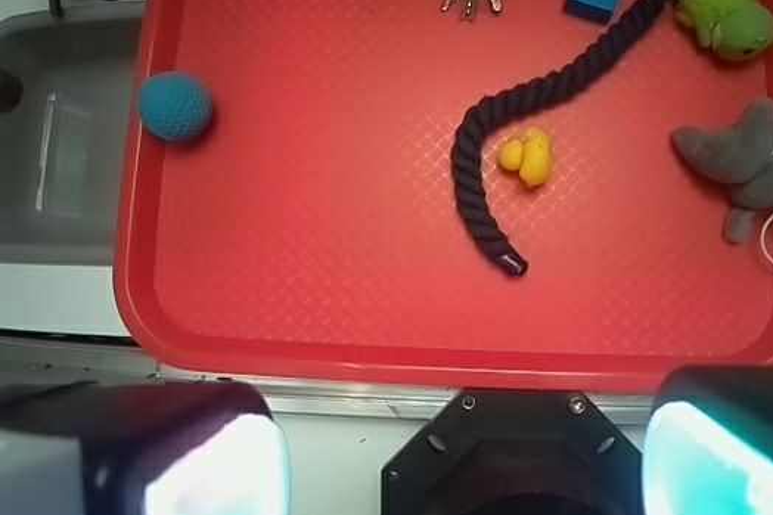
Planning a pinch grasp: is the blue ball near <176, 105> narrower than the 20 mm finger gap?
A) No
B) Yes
A
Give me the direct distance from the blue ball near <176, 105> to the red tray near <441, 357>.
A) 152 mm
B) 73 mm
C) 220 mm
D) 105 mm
C
